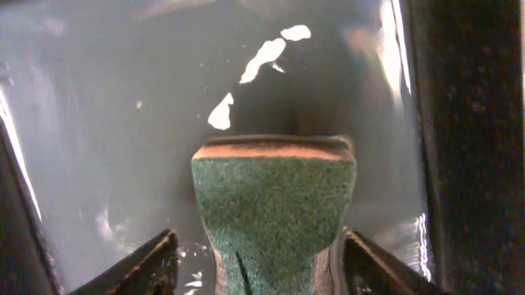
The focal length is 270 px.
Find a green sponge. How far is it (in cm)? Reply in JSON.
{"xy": [274, 180], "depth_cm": 8.1}
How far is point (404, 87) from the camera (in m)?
0.102
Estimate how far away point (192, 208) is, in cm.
11.5
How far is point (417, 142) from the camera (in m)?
0.105
